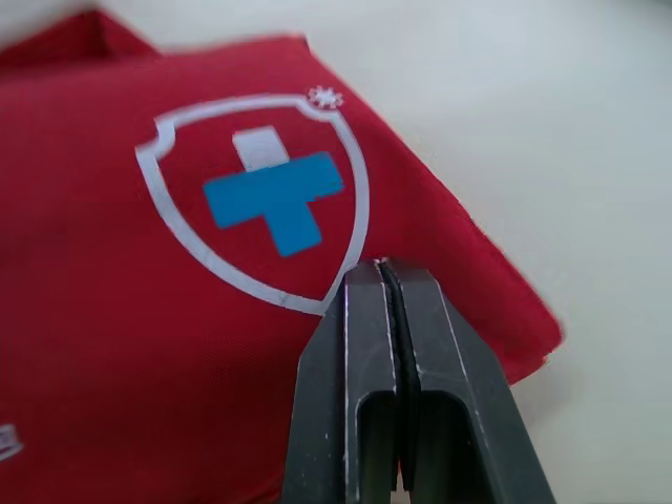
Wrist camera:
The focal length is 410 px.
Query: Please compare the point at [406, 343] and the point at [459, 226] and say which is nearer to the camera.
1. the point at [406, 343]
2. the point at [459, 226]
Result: 1
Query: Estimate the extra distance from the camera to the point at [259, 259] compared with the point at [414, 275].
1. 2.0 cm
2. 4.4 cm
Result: 1
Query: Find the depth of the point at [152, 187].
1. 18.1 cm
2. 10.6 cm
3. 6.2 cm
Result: 2
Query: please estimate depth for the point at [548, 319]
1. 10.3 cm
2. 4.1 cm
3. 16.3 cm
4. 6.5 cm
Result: 1
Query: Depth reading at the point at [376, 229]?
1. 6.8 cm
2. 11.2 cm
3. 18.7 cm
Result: 2
